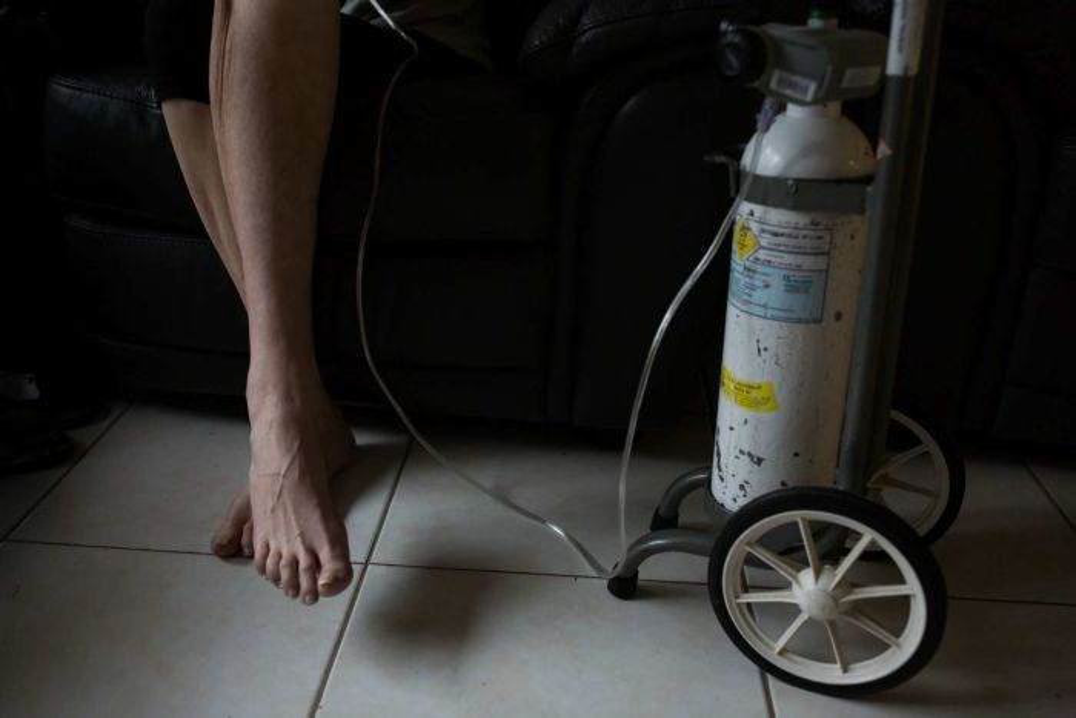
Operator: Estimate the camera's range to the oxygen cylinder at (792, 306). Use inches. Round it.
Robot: approx. 51 inches
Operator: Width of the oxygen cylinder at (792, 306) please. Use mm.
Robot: approx. 108 millimeters
